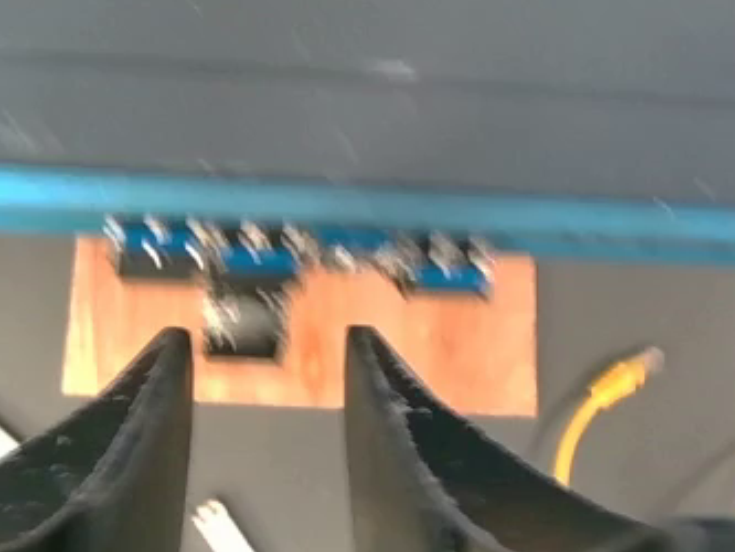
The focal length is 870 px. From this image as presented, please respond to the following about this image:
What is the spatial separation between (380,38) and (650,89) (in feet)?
0.136

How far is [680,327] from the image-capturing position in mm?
450

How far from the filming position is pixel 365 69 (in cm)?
12.2

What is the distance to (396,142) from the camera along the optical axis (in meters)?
0.122

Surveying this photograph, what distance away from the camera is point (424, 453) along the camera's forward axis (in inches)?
3.66

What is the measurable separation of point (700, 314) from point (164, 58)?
1.287 ft

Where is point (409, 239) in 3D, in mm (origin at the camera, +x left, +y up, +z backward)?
(-6, 6, -130)

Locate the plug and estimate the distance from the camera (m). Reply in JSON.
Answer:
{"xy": [243, 321], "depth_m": 0.140}

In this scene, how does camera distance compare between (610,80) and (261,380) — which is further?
(261,380)

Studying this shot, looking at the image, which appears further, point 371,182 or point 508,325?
point 508,325

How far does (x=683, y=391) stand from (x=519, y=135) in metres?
0.354

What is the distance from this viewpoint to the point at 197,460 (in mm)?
399

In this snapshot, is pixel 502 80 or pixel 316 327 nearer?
pixel 502 80

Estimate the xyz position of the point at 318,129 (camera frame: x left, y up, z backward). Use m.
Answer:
(0.007, 0.021, -0.120)

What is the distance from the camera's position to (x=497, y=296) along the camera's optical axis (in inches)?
16.86

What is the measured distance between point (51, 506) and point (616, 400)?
15.54 inches

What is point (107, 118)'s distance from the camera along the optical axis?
0.374ft

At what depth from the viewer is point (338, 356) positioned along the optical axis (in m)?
0.408
